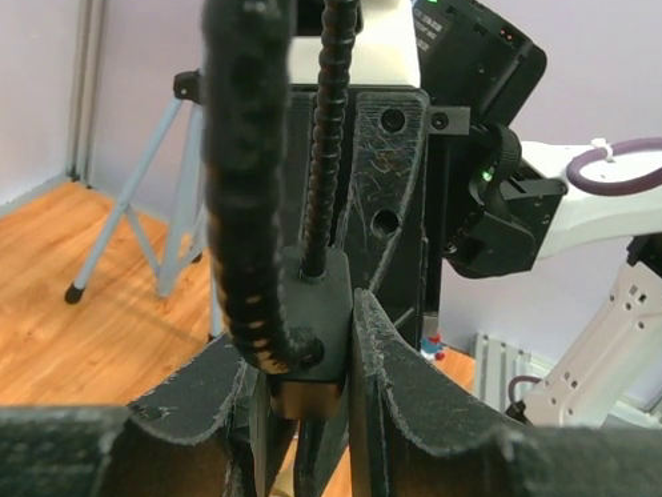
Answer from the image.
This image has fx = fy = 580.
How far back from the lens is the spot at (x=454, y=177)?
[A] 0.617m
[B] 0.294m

[B] 0.294m

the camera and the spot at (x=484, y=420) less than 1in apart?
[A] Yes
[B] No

[B] No

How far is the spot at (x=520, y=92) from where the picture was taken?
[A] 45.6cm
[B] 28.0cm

[B] 28.0cm

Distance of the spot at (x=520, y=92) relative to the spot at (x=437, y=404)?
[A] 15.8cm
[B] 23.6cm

[B] 23.6cm

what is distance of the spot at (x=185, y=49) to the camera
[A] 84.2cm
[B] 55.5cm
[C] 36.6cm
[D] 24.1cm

[A] 84.2cm

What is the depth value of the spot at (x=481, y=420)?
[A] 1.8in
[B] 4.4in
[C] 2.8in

[C] 2.8in

